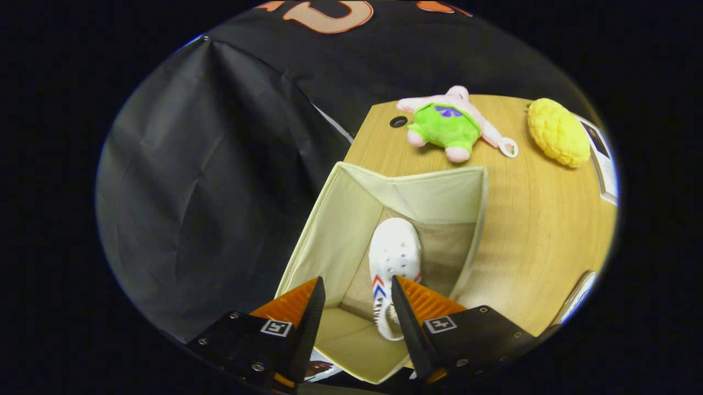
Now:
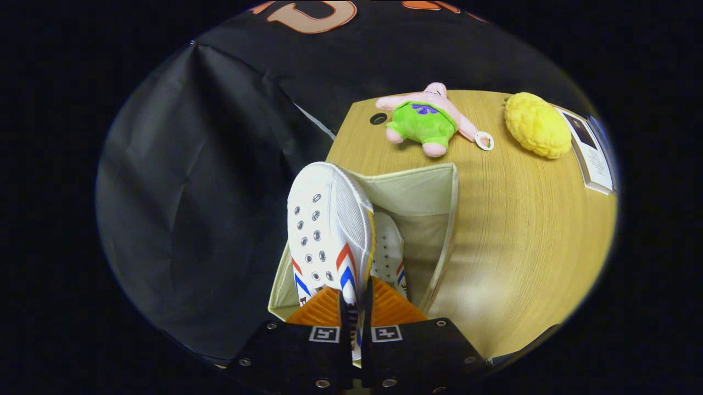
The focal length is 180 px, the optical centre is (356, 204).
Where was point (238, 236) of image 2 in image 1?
[248, 235]
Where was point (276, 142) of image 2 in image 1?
[293, 142]
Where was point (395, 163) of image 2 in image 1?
[416, 167]
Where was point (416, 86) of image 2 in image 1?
[434, 90]
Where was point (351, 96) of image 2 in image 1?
[368, 98]
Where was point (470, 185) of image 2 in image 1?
[493, 193]
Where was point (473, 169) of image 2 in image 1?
[497, 176]
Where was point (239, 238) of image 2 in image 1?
[249, 237]
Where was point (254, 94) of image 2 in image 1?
[271, 92]
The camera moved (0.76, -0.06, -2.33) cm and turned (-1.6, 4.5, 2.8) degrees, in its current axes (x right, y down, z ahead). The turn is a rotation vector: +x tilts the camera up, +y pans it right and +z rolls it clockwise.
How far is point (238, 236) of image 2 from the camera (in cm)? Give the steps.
Same point in image 1: (248, 235)
Lens distortion: too large to triangulate
Estimated depth ≈ 62.2 cm
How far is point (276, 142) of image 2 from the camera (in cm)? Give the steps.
Same point in image 1: (293, 142)
Lens distortion: too large to triangulate
Estimated depth ≈ 70.6 cm
